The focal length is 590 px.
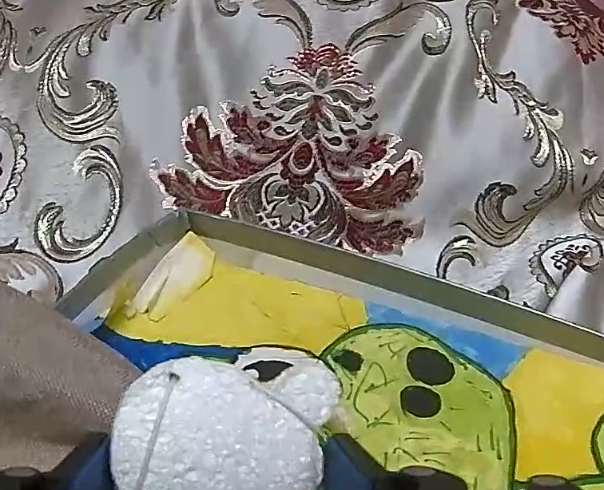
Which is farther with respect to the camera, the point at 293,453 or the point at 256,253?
the point at 256,253

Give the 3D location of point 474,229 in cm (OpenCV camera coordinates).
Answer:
(11.0, -1.1, 36.6)

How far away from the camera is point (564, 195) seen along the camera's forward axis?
368 mm

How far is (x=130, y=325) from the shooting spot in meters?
0.287

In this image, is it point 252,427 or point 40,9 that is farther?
point 40,9

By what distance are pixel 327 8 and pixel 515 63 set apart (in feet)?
0.433

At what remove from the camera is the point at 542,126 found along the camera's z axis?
0.365 meters

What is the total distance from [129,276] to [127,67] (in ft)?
0.476

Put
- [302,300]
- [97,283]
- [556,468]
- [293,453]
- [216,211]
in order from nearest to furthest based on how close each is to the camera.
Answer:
[293,453], [556,468], [97,283], [302,300], [216,211]

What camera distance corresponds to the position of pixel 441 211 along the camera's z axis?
36.5 cm

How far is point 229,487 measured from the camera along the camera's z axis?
11.8 centimetres

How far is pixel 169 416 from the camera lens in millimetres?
124

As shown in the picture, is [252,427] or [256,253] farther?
[256,253]

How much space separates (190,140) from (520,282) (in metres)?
0.218

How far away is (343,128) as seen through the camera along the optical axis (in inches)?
14.44

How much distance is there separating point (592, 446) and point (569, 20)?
31.3 cm

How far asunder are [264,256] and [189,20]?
0.554 ft

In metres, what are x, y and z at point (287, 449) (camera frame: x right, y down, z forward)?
(-0.003, 0.045, 0.125)

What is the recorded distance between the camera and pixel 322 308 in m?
0.309

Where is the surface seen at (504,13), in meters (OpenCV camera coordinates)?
(0.148, -0.166, 0.385)

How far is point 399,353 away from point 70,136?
0.229 meters

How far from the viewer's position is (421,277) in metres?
0.307

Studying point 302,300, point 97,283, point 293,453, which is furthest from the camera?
point 302,300
